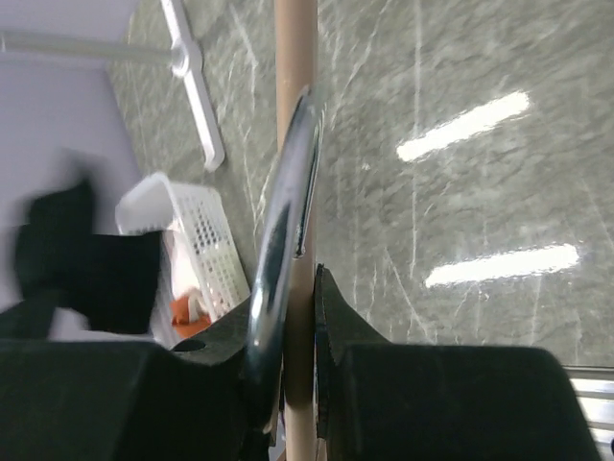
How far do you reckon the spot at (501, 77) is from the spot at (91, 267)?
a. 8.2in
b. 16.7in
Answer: b
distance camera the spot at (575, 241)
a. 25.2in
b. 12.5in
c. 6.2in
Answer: b
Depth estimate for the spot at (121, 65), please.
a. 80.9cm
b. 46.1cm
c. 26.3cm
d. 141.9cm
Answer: a
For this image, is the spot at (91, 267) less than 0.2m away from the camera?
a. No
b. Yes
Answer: a
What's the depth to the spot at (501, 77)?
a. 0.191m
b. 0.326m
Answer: b
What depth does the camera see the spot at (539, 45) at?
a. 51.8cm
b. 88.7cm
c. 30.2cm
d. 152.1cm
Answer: c
